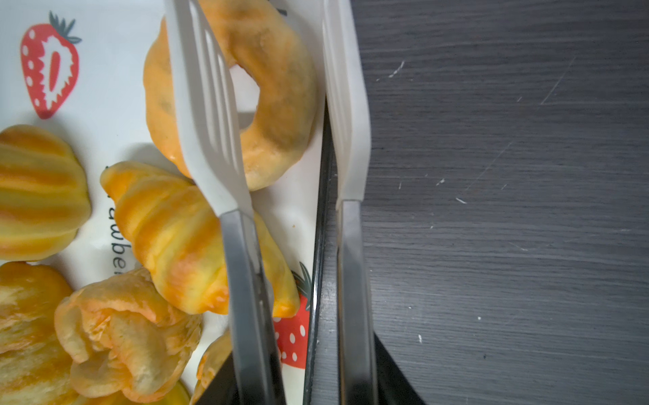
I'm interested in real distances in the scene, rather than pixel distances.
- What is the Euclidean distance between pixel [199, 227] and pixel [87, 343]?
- 4.5 inches.
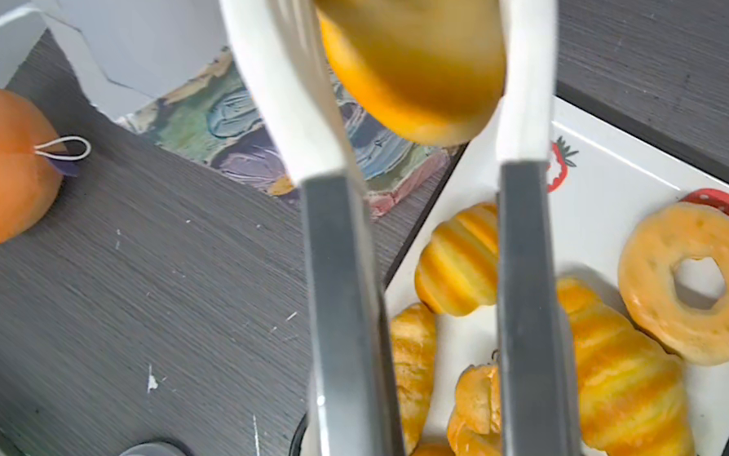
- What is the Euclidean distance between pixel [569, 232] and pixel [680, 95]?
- 5.6 inches.
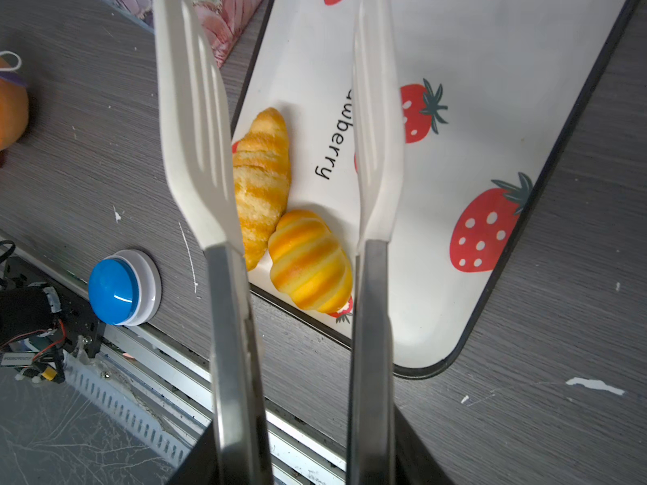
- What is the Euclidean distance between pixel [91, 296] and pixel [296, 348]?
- 9.7 inches.
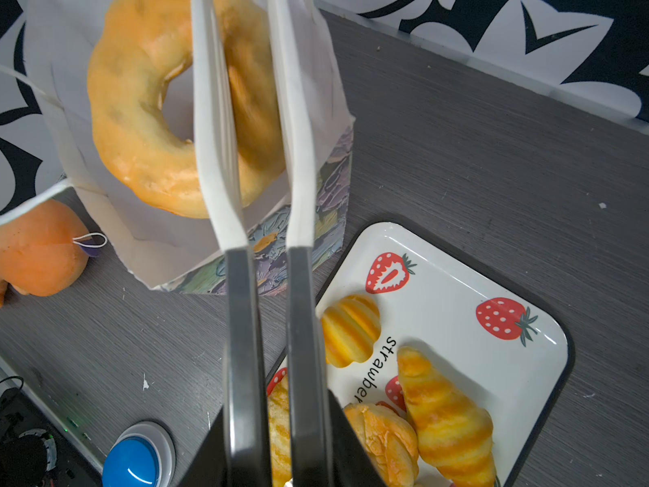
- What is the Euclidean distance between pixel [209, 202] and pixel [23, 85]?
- 22.4 inches.
